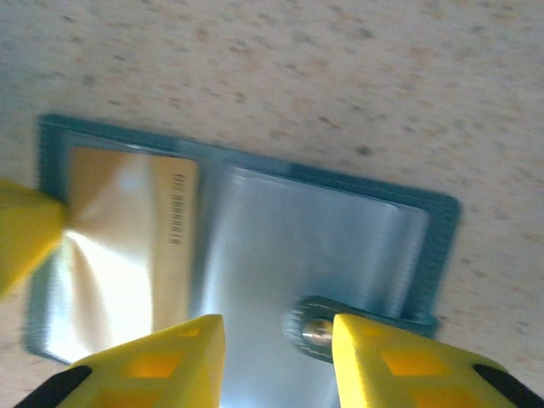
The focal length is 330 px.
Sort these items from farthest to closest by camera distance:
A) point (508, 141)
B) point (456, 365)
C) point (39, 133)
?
point (39, 133) → point (508, 141) → point (456, 365)

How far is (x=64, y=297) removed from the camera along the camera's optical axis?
0.143 metres

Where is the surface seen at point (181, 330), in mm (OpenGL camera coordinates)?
(-22, -30, -81)

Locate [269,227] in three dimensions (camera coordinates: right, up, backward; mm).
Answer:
(-1, -7, -116)

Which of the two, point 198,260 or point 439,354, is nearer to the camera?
point 439,354

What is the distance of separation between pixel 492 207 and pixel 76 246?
156 mm

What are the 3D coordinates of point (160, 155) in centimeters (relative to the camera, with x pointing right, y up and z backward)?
(-4.2, 2.0, -12.4)

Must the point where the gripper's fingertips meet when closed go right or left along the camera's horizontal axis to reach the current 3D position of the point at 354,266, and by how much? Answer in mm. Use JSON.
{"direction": "right", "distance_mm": 26}

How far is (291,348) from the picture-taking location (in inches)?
4.81

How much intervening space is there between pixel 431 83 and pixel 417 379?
0.087m

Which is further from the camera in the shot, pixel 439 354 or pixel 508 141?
pixel 508 141

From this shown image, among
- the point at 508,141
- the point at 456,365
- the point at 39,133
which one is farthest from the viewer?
the point at 39,133

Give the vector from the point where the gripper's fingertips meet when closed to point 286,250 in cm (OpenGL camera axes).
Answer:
(0.3, 2.0, -2.2)

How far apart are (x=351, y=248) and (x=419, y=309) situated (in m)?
0.035

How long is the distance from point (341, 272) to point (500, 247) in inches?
2.13

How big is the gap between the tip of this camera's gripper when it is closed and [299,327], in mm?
27

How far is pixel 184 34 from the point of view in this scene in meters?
0.114

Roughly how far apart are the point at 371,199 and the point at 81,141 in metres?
0.111

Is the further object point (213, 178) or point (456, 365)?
point (213, 178)

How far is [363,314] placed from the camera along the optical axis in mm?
113

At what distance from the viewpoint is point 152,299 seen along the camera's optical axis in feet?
0.435

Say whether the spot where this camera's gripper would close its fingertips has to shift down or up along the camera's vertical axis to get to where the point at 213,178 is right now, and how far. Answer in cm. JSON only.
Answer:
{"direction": "up", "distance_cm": 4.5}

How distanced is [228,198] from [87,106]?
65 millimetres

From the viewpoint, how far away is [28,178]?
0.136 m

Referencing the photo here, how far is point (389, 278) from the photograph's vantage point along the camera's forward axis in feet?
0.376

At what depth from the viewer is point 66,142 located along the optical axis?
12.9 centimetres

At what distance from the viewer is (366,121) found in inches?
4.34
